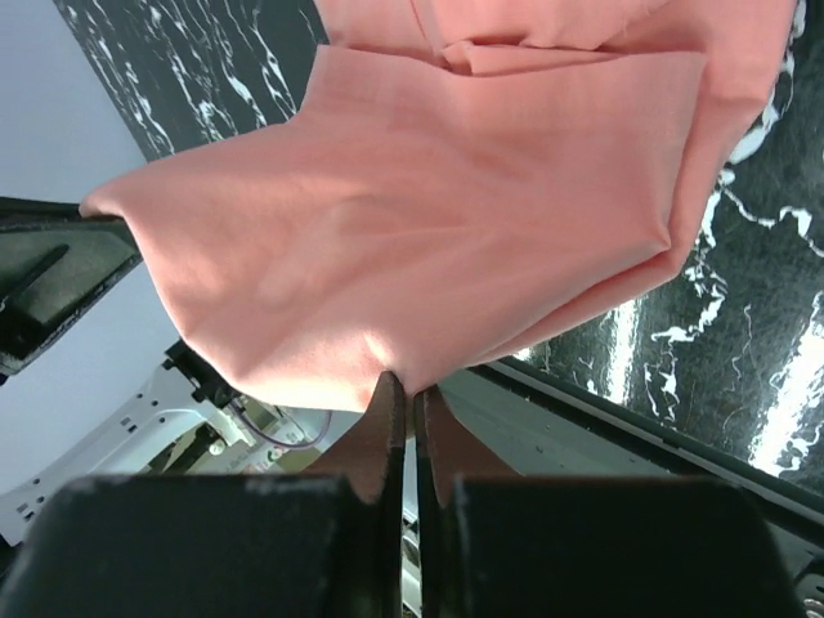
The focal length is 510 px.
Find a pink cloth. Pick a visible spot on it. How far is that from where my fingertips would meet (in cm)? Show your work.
Where the fingertips would meet: pixel (411, 380), depth ≈ 14.9 cm
Pink cloth: pixel (493, 168), depth ≈ 21.0 cm
Ahead = object depth − fingertip depth = 21.0 − 14.9 = 6.1 cm
Right of the fingertips ≈ 3.4 cm
Down from the fingertips ≈ -8.0 cm
Total distance = √(ahead² + right² + down²) = √(6.1² + 3.4² + (-8.0)²) = 10.6 cm
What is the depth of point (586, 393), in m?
0.342
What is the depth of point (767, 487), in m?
0.286
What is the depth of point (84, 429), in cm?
77.1
